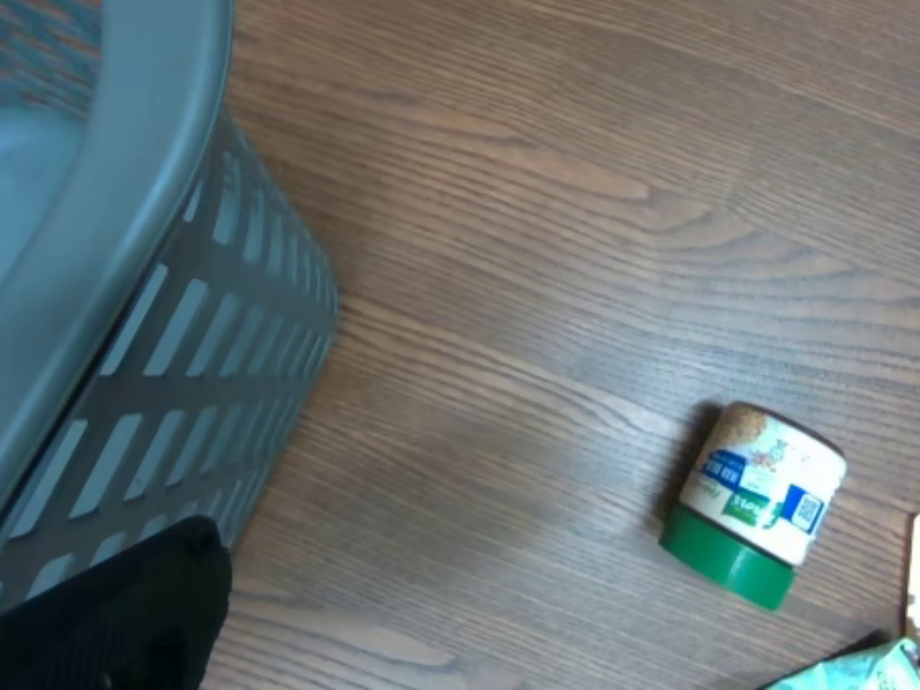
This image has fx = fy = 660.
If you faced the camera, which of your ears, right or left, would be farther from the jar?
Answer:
Right.
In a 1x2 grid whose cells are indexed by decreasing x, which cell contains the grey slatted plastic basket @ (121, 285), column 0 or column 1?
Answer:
Column 1.
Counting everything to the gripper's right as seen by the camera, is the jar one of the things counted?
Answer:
Yes.
